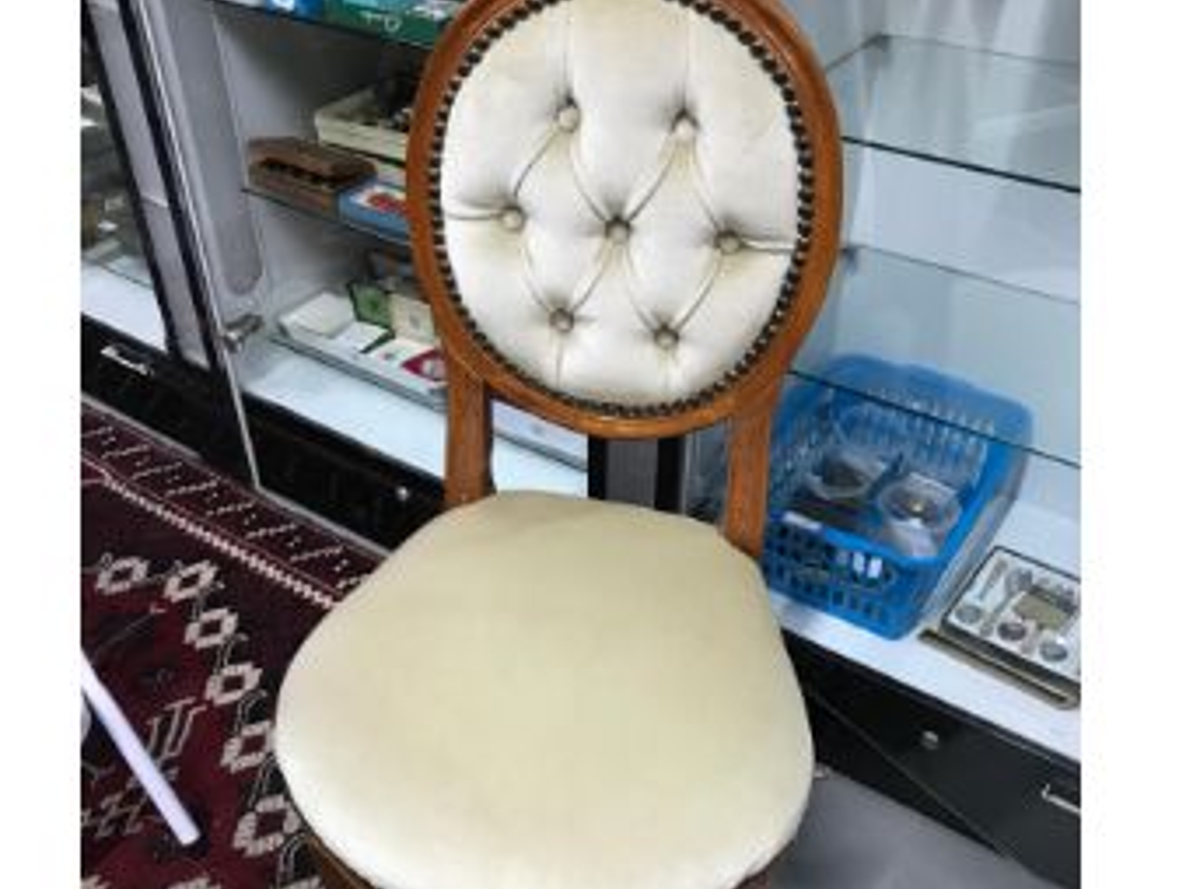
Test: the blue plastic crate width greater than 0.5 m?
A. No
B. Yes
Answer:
A. No
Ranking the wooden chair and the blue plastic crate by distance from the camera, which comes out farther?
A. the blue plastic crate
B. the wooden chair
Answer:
A. the blue plastic crate
